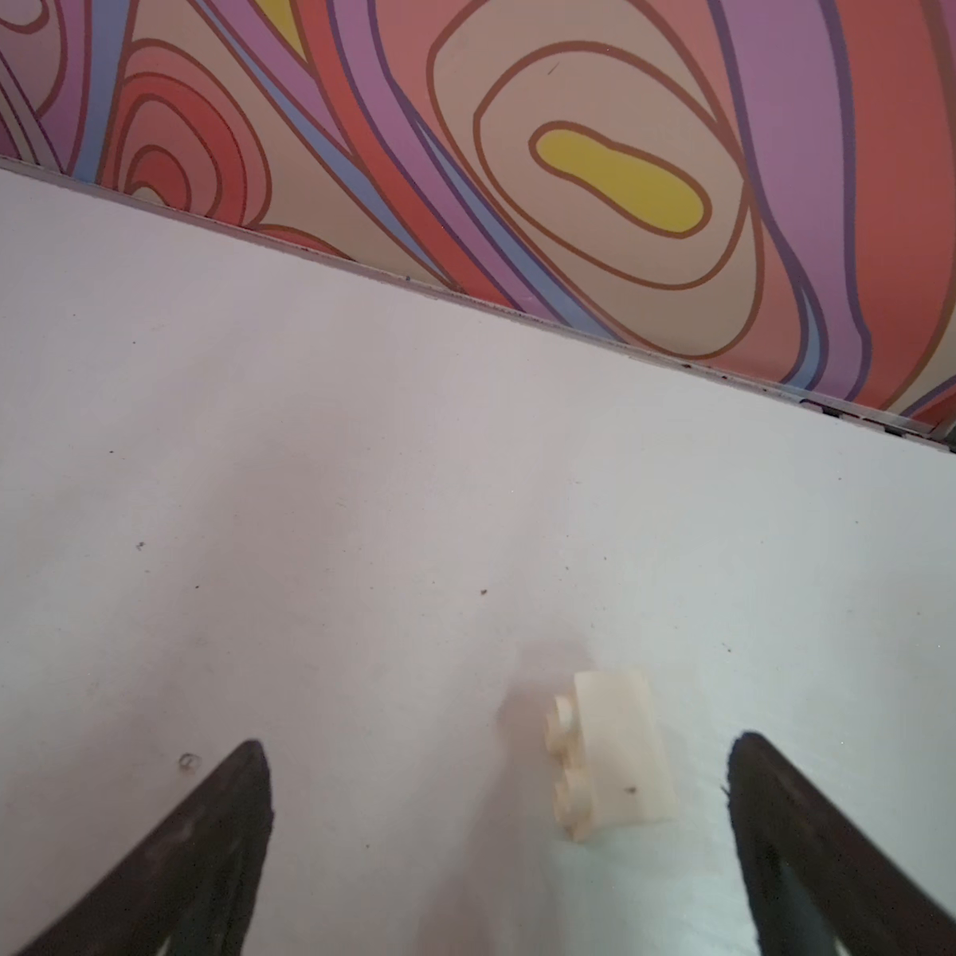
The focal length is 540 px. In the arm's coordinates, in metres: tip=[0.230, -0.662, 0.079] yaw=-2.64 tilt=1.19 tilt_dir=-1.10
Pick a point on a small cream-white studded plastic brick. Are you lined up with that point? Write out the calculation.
Small cream-white studded plastic brick: pixel (613, 754)
Where the gripper would land if lowered straight down: (471, 843)
Offset right in the image ≈ 0.032 m
Offset up in the image ≈ 0.012 m
Image right, in the arm's axes = (cos(yaw), sin(yaw)) = (cos(-2.64), sin(-2.64)) = (-0.877, -0.481)
Image up, in the arm's axes = (-sin(yaw), cos(yaw)) = (0.481, -0.877)
Move = offset right * image right + offset up * image up = 0.032 * (-0.877, -0.481) + 0.012 * (0.481, -0.877) = (-0.022, -0.026) m
Target = tip + move = (0.230, -0.662) + (-0.022, -0.026) = (0.208, -0.688) m
Length of the move = sqrt((-0.022)^2 + (-0.026)^2) = 0.034 m
Lined up (within 0.02 m)? 0.034 >= 0.02, so no
